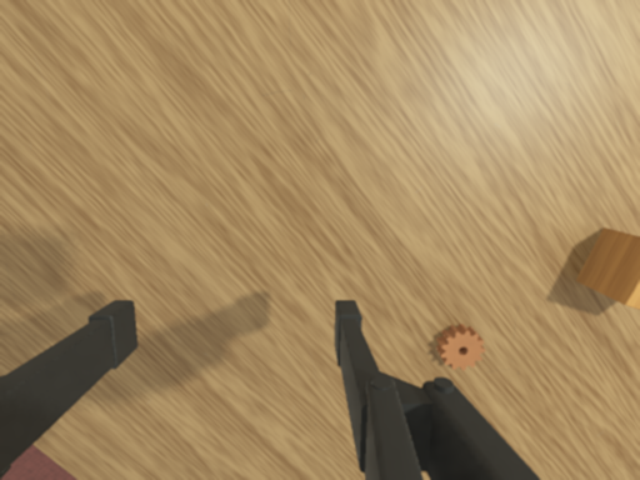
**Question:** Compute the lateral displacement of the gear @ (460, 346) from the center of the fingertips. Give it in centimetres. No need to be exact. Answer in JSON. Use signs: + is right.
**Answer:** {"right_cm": 12}

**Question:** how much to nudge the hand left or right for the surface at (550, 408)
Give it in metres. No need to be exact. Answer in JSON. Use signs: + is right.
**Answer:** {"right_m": 0.20}

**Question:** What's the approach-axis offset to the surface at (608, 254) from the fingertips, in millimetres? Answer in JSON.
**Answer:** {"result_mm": 49}

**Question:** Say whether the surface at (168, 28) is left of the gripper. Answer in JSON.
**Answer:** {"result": true}

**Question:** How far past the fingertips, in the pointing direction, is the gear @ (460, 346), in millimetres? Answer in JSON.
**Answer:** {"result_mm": 57}

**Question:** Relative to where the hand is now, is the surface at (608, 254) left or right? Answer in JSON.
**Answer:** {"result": "right"}

